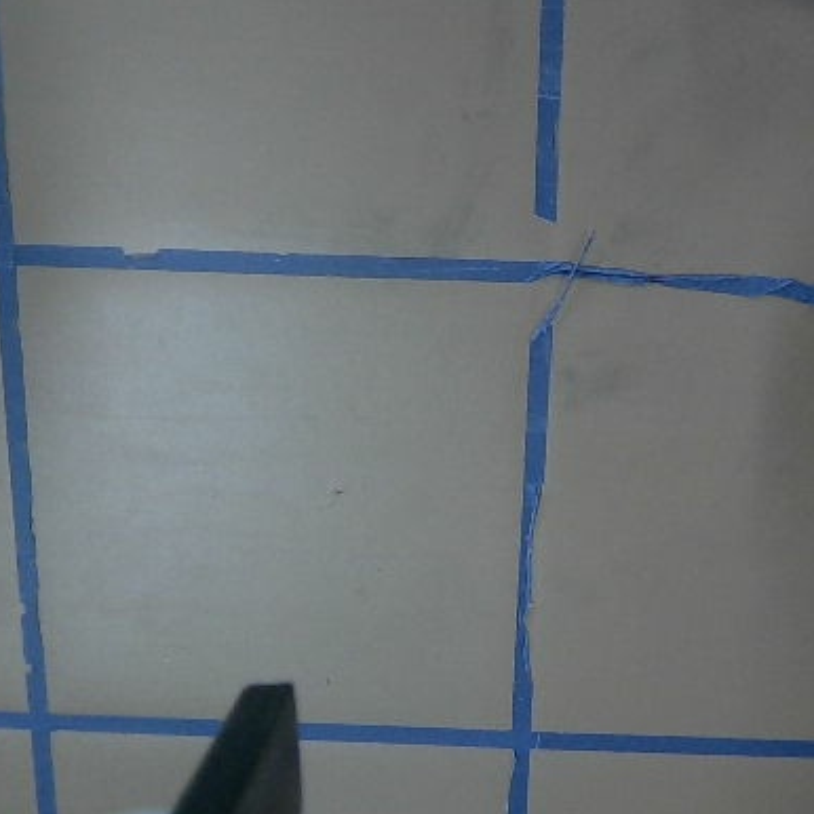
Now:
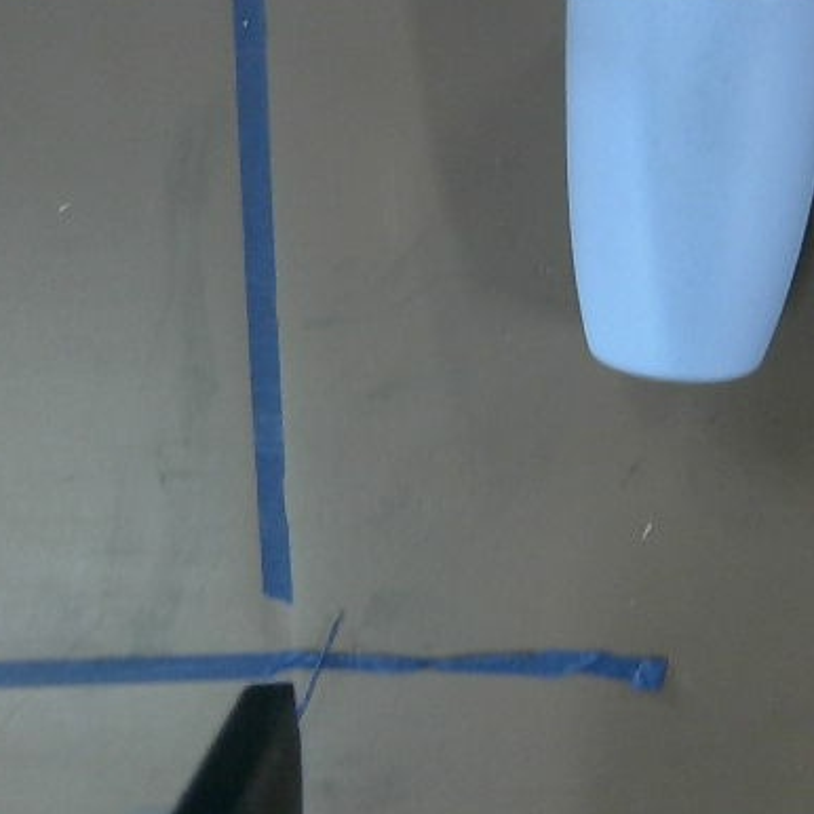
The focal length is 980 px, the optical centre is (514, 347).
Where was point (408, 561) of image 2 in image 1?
[648, 195]
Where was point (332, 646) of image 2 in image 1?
[584, 259]
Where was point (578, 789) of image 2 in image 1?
[763, 391]
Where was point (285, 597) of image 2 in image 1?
[551, 218]
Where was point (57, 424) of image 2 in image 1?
[390, 66]
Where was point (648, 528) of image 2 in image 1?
out of view
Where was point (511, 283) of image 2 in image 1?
out of view
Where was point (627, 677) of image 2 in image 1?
[811, 301]
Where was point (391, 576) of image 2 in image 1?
[634, 206]
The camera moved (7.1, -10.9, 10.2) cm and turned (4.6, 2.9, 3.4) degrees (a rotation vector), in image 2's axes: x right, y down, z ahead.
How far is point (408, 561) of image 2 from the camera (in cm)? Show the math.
Same point in image 1: (648, 195)
Lens distortion: small
Corrected for the turn = (648, 195) rotated by (-4.6, -2.9, -3.4) degrees = (590, 269)
Parallax in y = 269 − 561 = -292 px
Pixels from centre = 269 − 347 = -78 px
Depth = (focal length × move down − pixels from centre × move ahead) ÷ parallax = (980 × (-10.9) − (-78) × 10.2) ÷ (-292) = (-10682 − (-795.6)) ÷ (-292) = -9886.4 ÷ (-292) = 33.9 cm
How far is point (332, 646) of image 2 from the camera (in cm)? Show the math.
Same point in image 1: (584, 259)
Lens distortion: small
Corrected for the turn = (584, 259) rotated by (-4.6, -2.9, -3.4) degrees = (531, 335)
Parallax in y = 335 − 646 = -311 px
Pixels from centre = 335 − 347 = -12 px
Depth = (focal length × move down − pixels from centre × move ahead) ÷ parallax = (980 × (-10.9) − (-12) × 10.2) ÷ (-311) = (-10682 − (-122.4)) ÷ (-311) = -10559.6 ÷ (-311) = 34.0 cm
